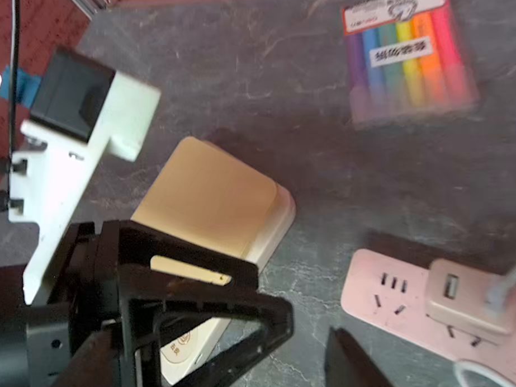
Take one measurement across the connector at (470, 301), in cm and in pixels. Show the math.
Real size ≈ 3.1 cm
Opposite edges: (462, 330), (481, 270)
Size in the image = √((481 − 462)² + (330 − 270)²) = 63 px
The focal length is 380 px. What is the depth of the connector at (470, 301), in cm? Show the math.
Distance = focal length × real size / size in the image = 380 × 3.1 / 63 = 18.7 cm
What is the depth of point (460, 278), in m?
0.201
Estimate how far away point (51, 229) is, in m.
0.142
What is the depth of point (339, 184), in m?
0.331
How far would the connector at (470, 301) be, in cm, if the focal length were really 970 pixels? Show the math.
Distance = focal length × real size / size in the image = 970 × 3.1 / 63 = 47.7 cm
